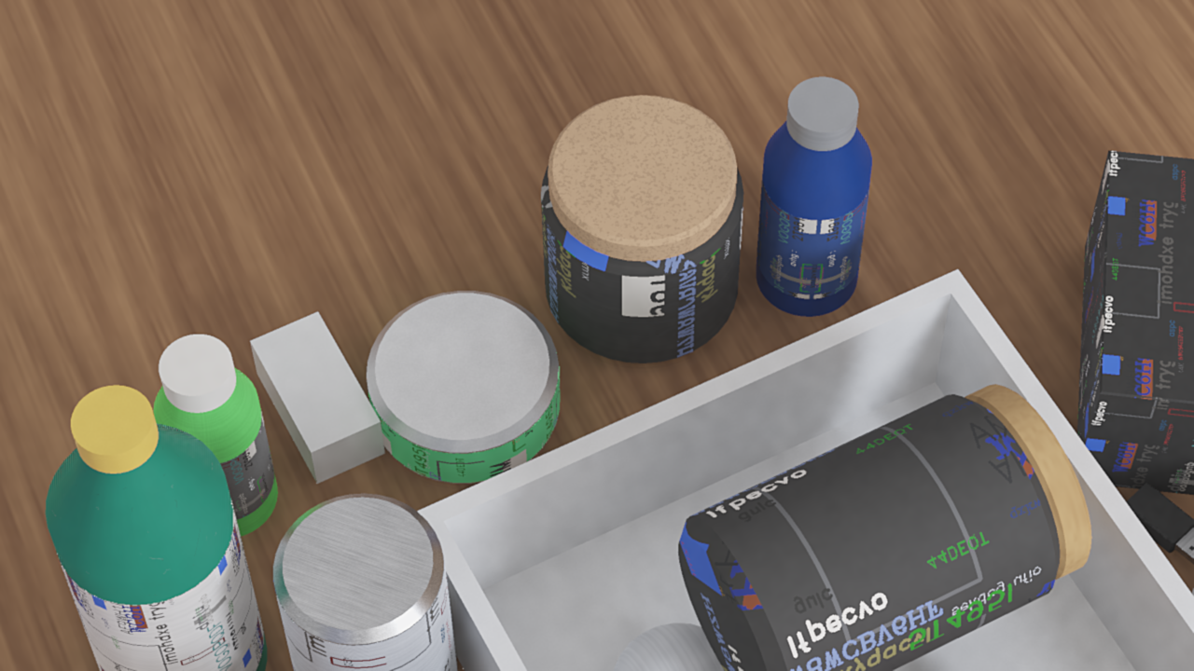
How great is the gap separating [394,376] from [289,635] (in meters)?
0.172

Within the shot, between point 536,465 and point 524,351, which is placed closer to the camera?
point 536,465

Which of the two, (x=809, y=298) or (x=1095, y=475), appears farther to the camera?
(x=809, y=298)

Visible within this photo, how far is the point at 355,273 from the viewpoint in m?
1.263

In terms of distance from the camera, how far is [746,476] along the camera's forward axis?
47.16 inches

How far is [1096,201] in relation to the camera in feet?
4.050

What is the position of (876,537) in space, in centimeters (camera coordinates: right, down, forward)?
(10.6, 7.7, 102.7)

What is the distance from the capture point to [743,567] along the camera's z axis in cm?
102.0

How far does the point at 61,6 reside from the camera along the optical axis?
1354mm

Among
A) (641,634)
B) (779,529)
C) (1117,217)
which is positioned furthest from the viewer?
(1117,217)

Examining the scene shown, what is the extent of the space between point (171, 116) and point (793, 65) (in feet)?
0.999

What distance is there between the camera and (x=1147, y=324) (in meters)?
1.153

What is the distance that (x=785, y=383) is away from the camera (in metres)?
1.155

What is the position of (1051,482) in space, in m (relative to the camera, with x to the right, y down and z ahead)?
(0.176, 0.057, 1.047)

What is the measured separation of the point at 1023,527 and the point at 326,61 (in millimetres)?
466

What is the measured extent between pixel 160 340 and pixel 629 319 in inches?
8.65

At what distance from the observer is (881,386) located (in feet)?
3.941
